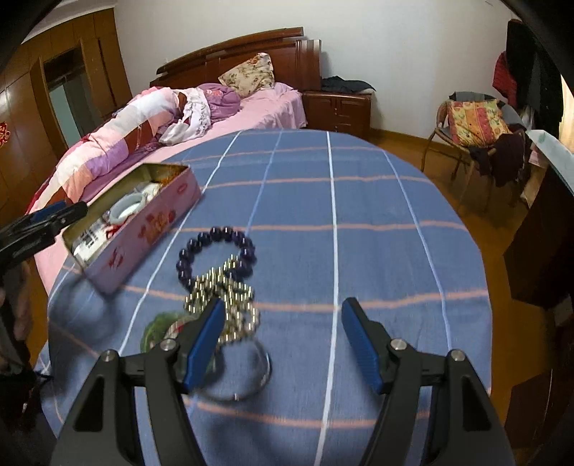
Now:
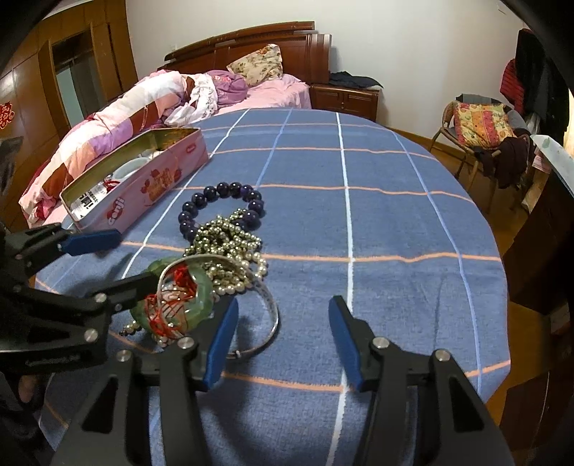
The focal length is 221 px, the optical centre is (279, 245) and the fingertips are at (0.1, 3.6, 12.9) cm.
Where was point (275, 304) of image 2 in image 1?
[266, 355]
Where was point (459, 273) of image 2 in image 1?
[441, 315]
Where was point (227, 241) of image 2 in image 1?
[222, 293]
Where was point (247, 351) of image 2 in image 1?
[243, 394]
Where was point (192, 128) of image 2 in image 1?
[182, 166]
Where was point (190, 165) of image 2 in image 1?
[183, 205]
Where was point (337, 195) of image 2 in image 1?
[325, 235]
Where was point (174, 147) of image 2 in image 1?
[166, 190]
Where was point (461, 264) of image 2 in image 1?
[444, 306]
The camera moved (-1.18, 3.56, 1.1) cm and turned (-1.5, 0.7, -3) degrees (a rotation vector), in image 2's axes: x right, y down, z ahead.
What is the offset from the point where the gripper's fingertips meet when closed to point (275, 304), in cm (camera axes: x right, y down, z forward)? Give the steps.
In image 1: (266, 355)
Lens distortion: too large to triangulate
Depth: about 13.0 cm
Right of the camera = (x - centre x) * depth / focal length = (275 - 279) * 13.0 / 221 = -0.2 cm
Down from the camera = (y - centre y) * depth / focal length = (304 - 245) * 13.0 / 221 = 3.5 cm
Offset = (right, down, depth) - fingertips = (-0.2, 3.5, 13.0) - (0.1, 3.6, 12.9) = (-0.3, -0.1, 0.1) cm
If I closed now, would that point be between the fingertips? yes
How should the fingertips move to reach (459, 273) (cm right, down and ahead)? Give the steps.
In image 1: (441, 315)
Lens distortion: too large to triangulate
Depth: about 12.1 cm
Right of the camera: about 13.2 cm
Down from the camera: about 2.1 cm
Offset = (right, down, depth) - fingertips = (13.2, 2.1, 12.1) - (0.1, 3.6, 12.9) = (13.1, -1.5, -0.8) cm
If I closed now, would that point be between the fingertips? no
